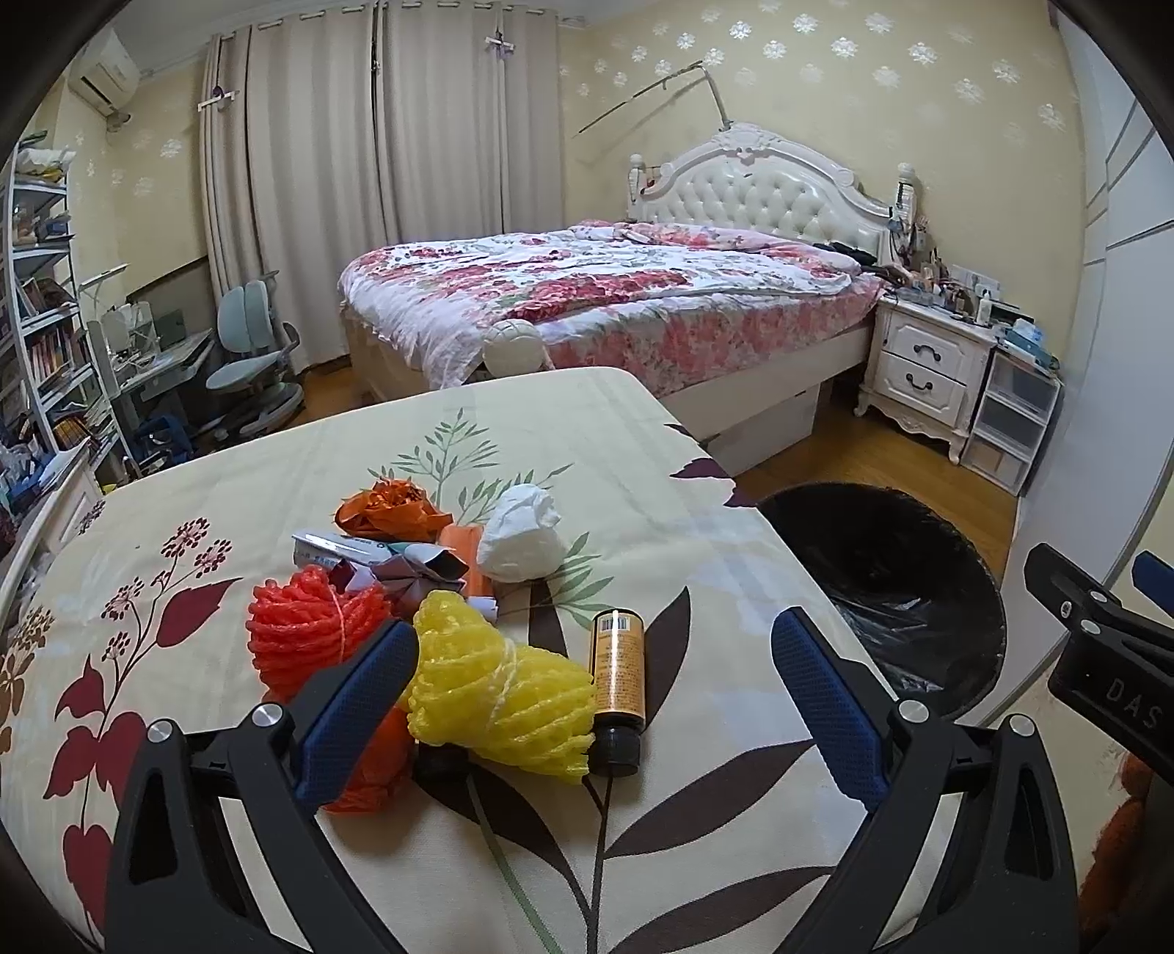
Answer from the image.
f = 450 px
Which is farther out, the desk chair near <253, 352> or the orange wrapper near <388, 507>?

That's the desk chair.

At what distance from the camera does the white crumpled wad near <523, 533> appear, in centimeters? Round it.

21 centimeters, roughly.

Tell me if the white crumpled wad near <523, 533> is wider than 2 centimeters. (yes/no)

yes

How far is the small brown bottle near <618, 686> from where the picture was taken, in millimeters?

Somewhere near 162 millimeters.

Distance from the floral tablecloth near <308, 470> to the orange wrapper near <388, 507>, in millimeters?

roughly 172 millimeters

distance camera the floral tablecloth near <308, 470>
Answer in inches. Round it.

Estimated at 13 inches.

